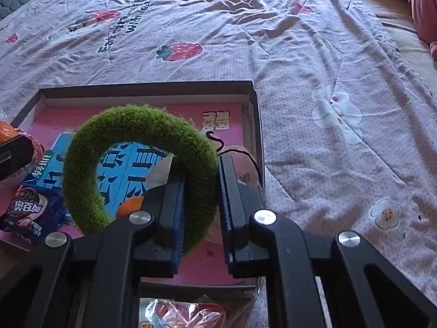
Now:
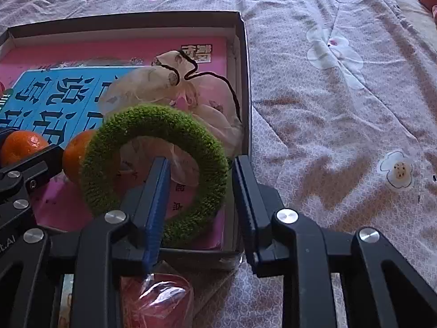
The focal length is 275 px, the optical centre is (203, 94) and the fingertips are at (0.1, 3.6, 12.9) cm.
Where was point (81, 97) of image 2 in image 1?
[120, 162]
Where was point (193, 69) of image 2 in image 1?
[218, 148]
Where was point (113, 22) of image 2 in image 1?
[139, 90]
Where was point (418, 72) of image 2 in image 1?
[411, 120]
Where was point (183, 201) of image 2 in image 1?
[214, 250]
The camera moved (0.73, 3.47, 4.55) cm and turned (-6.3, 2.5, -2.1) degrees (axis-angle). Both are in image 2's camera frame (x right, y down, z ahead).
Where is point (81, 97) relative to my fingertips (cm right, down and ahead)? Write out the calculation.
Match in image 1: (120, 162)
Lens distortion: too large to triangulate
Depth by eye ≈ 22.6 cm
Right of the camera ≈ -10.7 cm
Down from the camera ≈ 0.3 cm
Offset = (right, down, depth) - fingertips = (-10.7, 0.3, 22.6) - (0.1, 3.6, 12.9) = (-10.8, -3.3, 9.7) cm
Would closing now pinch that exact spot? no
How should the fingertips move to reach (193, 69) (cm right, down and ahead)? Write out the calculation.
Match in image 1: (218, 148)
Lens distortion: small
With the camera's turn undone = (218, 148) rotated by (6.3, -2.5, 2.1) degrees = (204, 117)
Parallax in y = 117 - 69 = 48 px
Pixels from centre = 117 - 94 = 23 px
Depth = (focal length × move down - pixels from centre × move ahead) / parallax = (275 × 3.47 - 23 × 4.55) / 48 = (954.25 - 104.65) / 48 = 849.6 / 48 = 17.7 cm
Right of the camera = (x - centre x) × depth / focal length = (193 - 203) × 17.7 / 275 = -0.6 cm
Down from the camera = (y - centre y) × depth / focal length = (69 - 94) × 17.7 / 275 = -1.6 cm
Offset = (right, down, depth) - fingertips = (-0.6, -1.6, 17.7) - (0.1, 3.6, 12.9) = (-0.7, -5.2, 4.8) cm
Would closing now pinch that exact spot? no
